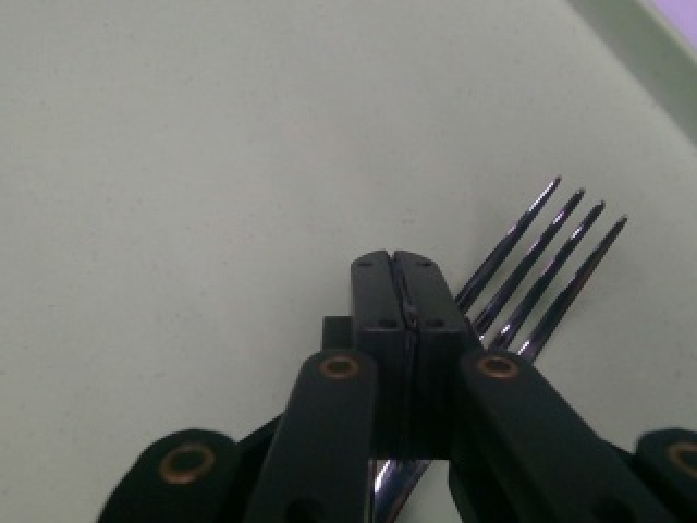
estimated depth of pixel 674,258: 4.9 inches.
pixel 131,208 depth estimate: 5.4 inches.
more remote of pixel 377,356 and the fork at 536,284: The fork at 536,284.
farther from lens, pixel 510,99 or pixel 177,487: Pixel 510,99.
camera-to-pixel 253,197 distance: 5.3 inches.
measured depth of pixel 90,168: 5.6 inches.
